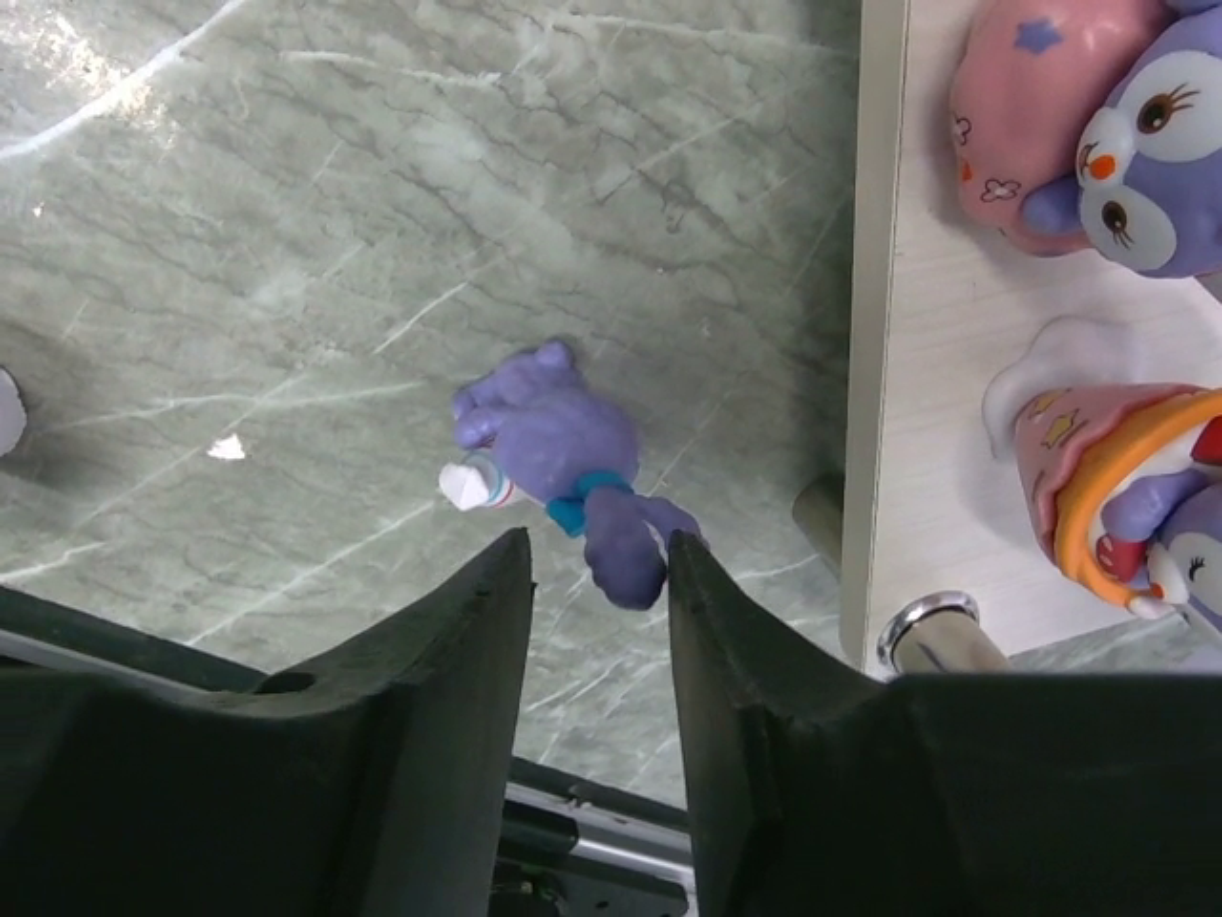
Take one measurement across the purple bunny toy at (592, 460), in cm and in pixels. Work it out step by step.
Physical size: about 2.8 cm
Edges: (545, 507), (631, 423)
Size in the image = sqrt((631 - 545)^2 + (507 - 423)^2) = 120 px
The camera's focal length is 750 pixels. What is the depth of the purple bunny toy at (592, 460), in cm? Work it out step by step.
Depth = focal length * physical size / size in the image = 750 * 2.8 / 120 = 17.5 cm
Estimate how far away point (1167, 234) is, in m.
0.101
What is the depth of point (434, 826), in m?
0.075
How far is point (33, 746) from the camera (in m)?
0.032
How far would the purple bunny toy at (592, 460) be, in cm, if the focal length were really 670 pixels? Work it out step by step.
Depth = focal length * physical size / size in the image = 670 * 2.8 / 120 = 15.6 cm
